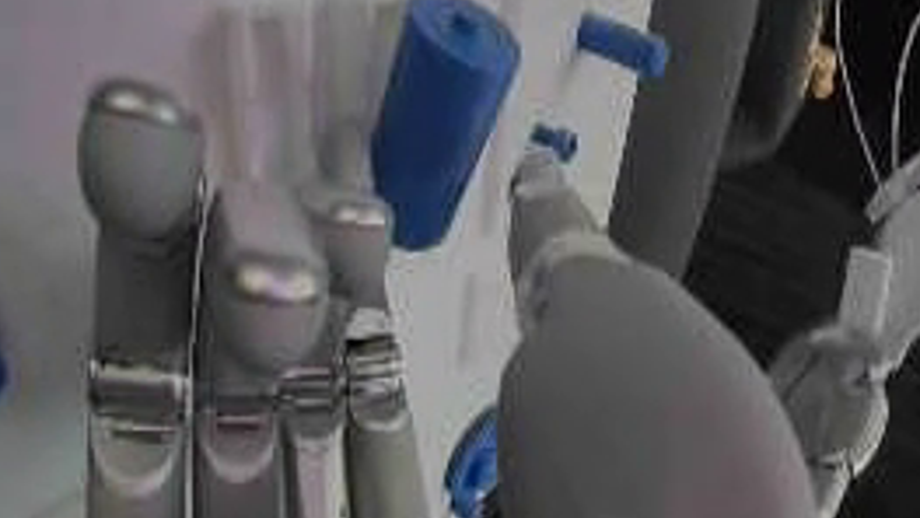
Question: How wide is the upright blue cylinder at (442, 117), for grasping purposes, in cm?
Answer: Best guess: 3.1 cm.

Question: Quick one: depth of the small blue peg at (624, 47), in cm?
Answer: Roughly 19.0 cm.

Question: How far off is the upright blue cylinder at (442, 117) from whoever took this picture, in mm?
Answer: I'd say 124 mm.

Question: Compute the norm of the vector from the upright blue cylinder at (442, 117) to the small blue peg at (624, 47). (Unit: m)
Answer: Around 0.116 m, point to point.

